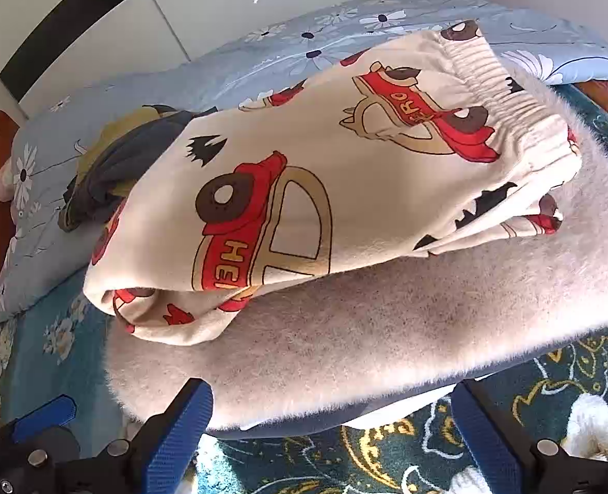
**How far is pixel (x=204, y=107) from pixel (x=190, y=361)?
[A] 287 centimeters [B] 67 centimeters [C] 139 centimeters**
B

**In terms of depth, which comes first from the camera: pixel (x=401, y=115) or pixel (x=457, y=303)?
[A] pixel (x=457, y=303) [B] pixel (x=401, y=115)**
A

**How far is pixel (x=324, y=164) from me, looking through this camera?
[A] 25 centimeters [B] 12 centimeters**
B

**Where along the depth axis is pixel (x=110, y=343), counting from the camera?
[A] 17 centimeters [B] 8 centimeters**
A

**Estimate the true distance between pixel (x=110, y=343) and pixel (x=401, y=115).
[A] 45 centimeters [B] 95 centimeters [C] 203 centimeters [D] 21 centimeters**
D

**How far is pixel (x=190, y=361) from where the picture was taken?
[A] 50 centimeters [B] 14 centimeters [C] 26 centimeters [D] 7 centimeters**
B

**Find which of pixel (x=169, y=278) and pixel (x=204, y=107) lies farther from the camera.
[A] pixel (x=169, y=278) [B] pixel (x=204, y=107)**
B

